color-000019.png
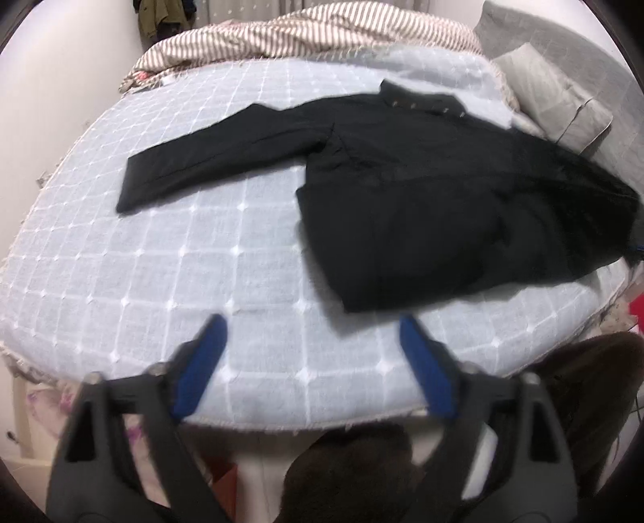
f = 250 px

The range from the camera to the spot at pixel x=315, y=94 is 47 centimeters.
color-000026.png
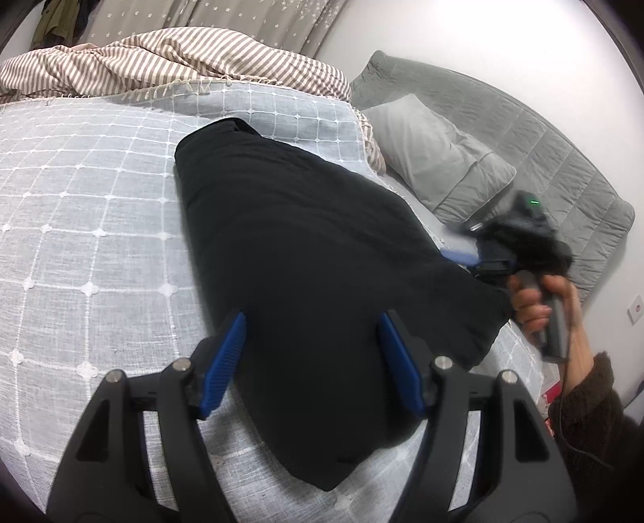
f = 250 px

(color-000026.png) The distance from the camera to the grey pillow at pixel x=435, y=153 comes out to 65 centimeters.
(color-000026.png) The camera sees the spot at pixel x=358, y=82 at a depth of 105 centimeters.
